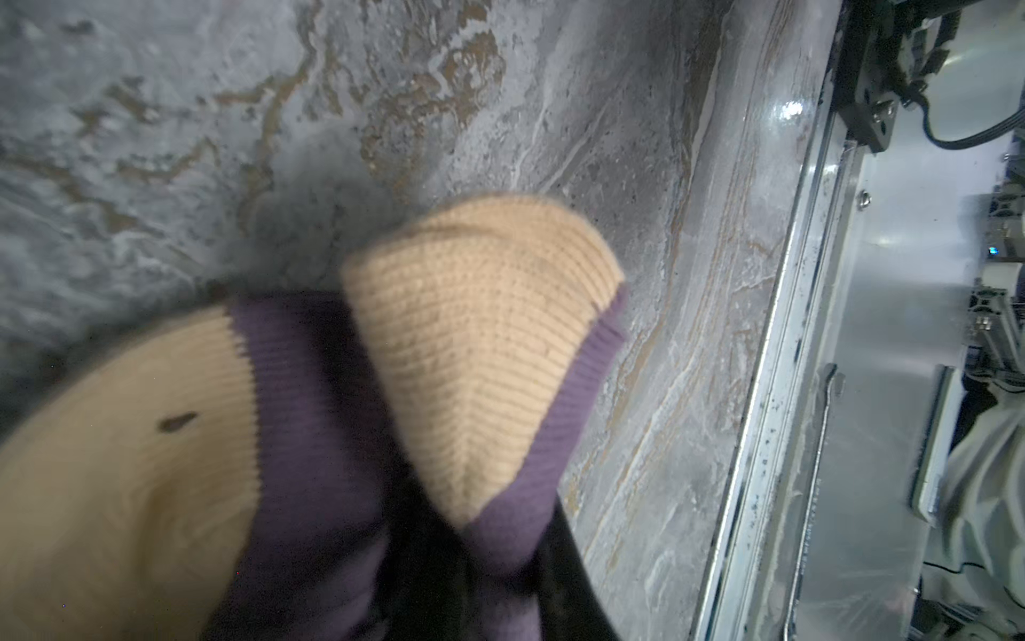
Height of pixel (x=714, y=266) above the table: 0 centimeters
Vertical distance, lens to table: 9 centimeters
